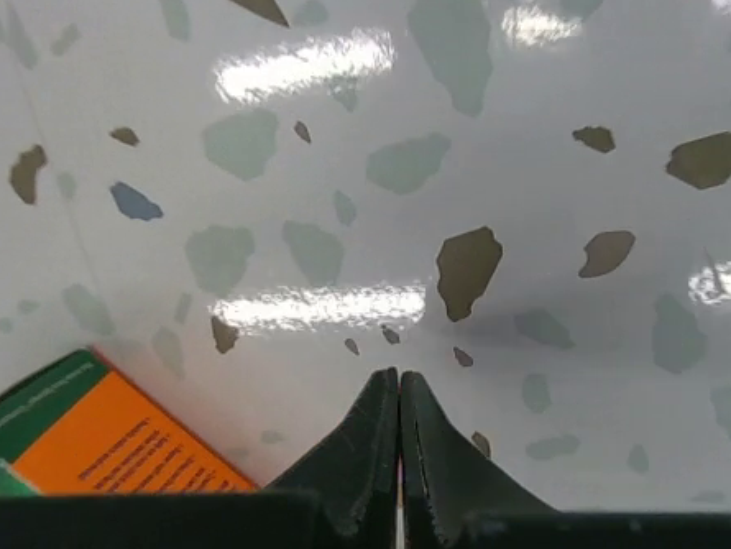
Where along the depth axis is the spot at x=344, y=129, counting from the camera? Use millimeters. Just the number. 148
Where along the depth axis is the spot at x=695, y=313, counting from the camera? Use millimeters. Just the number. 136
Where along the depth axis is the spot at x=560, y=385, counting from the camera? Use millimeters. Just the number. 153
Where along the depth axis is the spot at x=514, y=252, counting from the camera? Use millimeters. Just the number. 145
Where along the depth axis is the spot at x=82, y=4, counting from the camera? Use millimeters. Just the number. 158
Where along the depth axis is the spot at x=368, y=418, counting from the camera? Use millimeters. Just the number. 110
